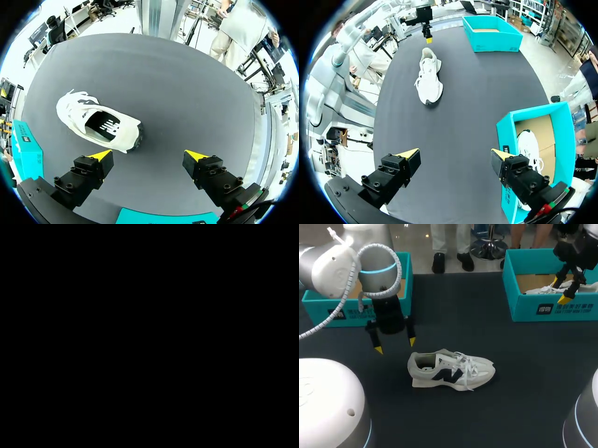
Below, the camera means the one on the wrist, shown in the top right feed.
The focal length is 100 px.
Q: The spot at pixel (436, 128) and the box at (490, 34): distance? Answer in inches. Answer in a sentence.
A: The 3D distance between the spot at pixel (436, 128) and the box at (490, 34) comes to 20.6 inches.
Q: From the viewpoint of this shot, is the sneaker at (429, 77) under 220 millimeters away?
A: no
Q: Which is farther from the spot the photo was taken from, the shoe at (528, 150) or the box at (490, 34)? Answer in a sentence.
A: From the camera's viewpoint, the farther of the shoe at (528, 150) and the box at (490, 34) is the box.
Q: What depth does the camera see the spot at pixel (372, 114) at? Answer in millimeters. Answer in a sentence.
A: In camera coordinates, the spot at pixel (372, 114) has a depth of 653 millimeters.
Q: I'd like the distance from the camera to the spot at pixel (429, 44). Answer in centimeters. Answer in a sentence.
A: In camera coordinates, the spot at pixel (429, 44) has a depth of 58.1 centimeters.
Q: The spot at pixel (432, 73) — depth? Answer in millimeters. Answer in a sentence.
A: The camera is separated from the spot at pixel (432, 73) by 366 millimeters.
